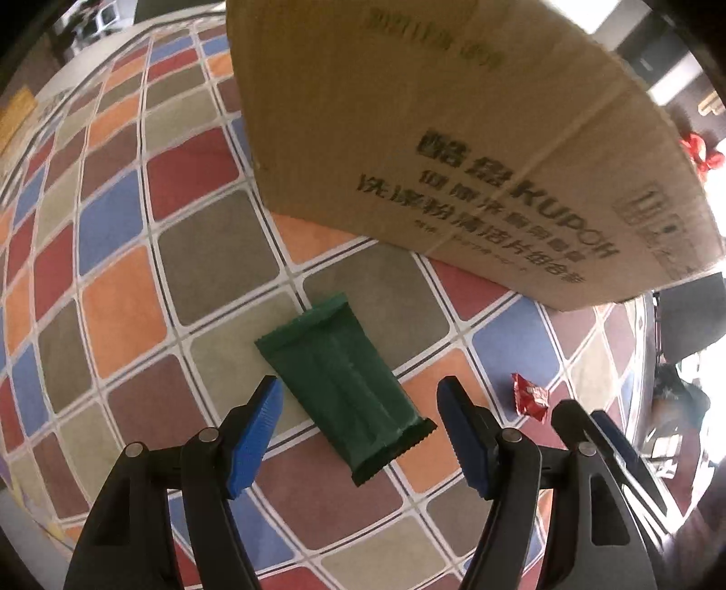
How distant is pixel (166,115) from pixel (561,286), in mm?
337
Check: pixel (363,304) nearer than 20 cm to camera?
Yes.
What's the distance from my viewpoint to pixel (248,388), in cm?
13.5
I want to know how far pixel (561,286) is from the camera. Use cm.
13.7
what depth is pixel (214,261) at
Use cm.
14.5
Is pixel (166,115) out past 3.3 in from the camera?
Yes.
